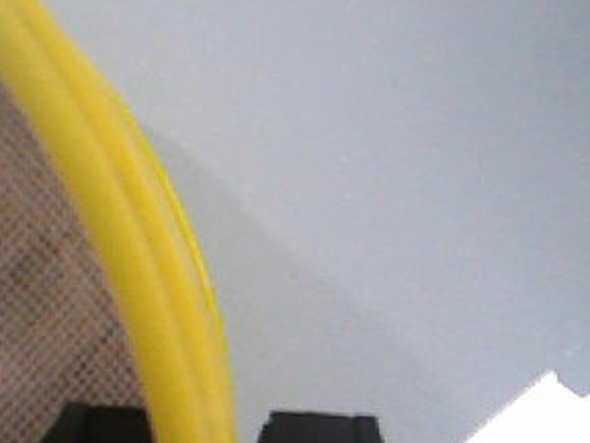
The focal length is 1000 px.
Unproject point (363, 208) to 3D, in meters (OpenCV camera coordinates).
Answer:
(0.016, -0.003, 0.244)

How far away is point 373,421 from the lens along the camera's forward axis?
0.113 metres

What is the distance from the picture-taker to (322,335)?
237 mm

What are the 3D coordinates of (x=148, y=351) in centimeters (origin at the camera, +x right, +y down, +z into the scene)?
(-1.3, 1.2, 9.0)

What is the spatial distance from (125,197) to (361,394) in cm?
15.3

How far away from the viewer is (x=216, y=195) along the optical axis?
0.239 m

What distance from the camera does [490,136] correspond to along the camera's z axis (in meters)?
0.252

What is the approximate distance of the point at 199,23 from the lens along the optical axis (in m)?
0.246

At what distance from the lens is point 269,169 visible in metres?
0.242

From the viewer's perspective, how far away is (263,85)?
9.67 inches

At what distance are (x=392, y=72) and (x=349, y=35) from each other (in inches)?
0.55

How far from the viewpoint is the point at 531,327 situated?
0.805 feet

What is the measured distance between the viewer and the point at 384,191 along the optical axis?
246mm

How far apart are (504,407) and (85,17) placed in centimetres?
13.7

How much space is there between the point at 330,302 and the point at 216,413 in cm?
14.7

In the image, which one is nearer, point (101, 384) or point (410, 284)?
point (101, 384)

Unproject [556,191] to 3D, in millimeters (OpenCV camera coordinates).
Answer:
(64, -7, 252)

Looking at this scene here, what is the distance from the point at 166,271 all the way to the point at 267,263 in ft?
0.480

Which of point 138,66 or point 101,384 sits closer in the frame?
point 101,384

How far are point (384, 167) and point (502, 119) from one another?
3.2 cm
